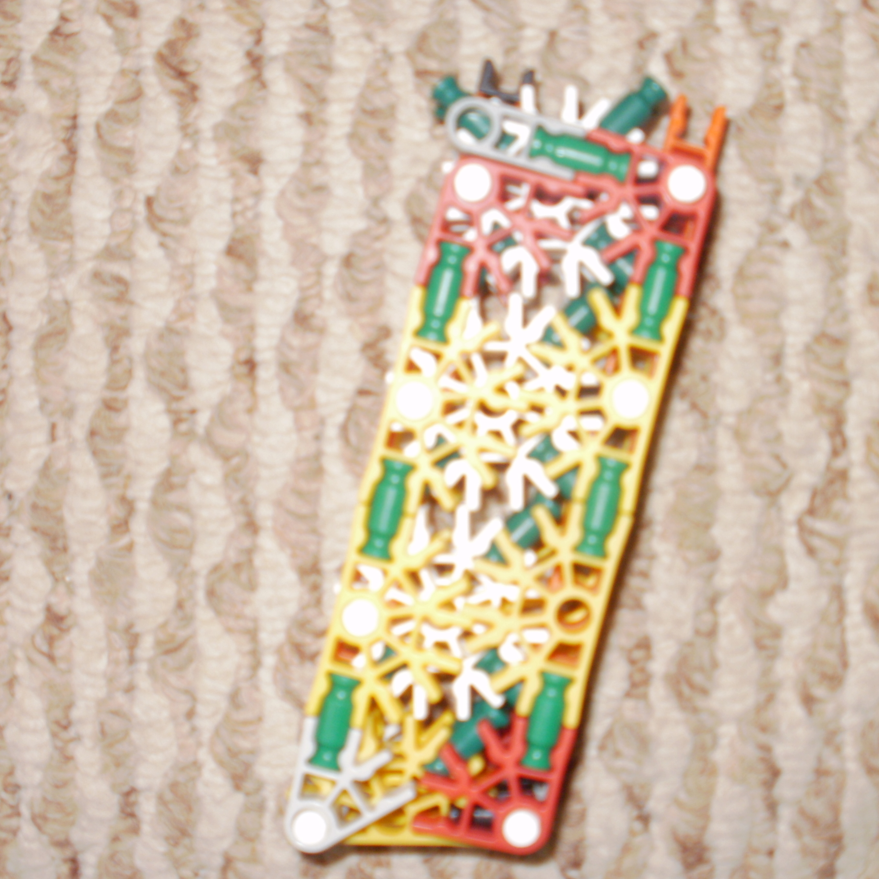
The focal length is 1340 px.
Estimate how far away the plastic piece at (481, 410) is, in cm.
23.8
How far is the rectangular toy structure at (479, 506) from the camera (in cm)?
23.8
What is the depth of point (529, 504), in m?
0.221
